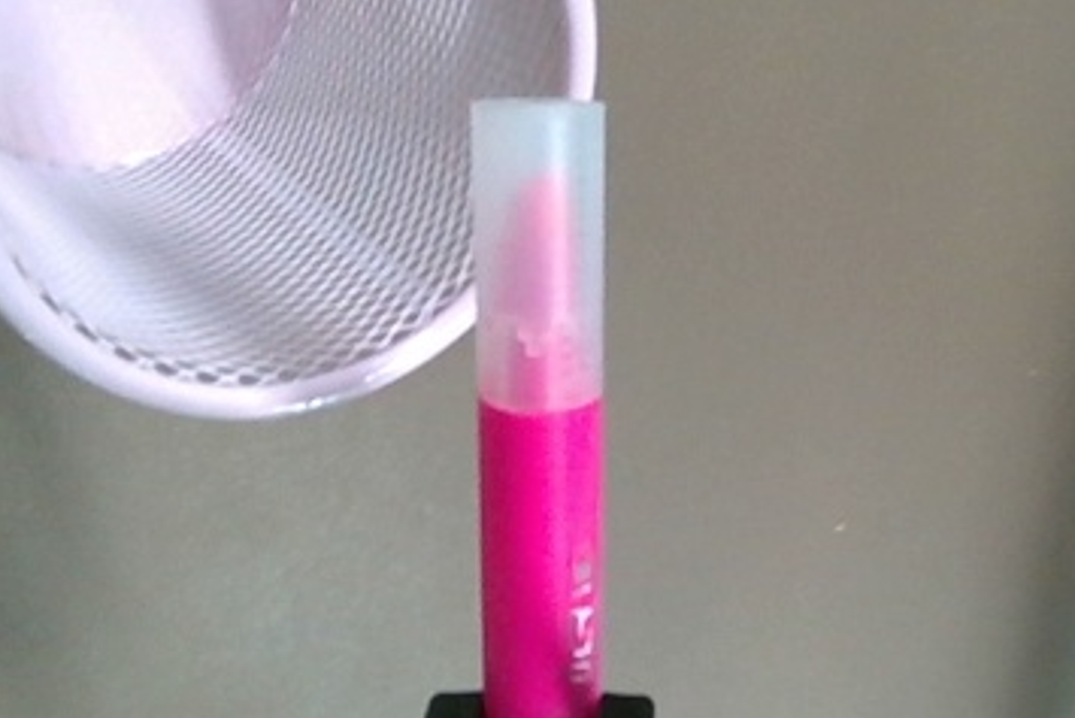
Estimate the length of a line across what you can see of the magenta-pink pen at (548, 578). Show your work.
True size ≈ 1.4 cm
Edge pixels: (482, 578), (601, 578)
Size in pixels = 601 - 482 = 119 px
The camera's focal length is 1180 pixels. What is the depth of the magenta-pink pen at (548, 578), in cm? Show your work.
Depth = focal length · true size / size in pixels = 1180 · 1.4 / 119 = 13.9 cm
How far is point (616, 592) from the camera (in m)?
0.404
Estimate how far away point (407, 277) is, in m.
0.191
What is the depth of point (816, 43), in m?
0.350
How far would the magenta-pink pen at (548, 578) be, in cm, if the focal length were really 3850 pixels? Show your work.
Depth = focal length · true size / size in pixels = 3850 · 1.4 / 119 = 45.3 cm
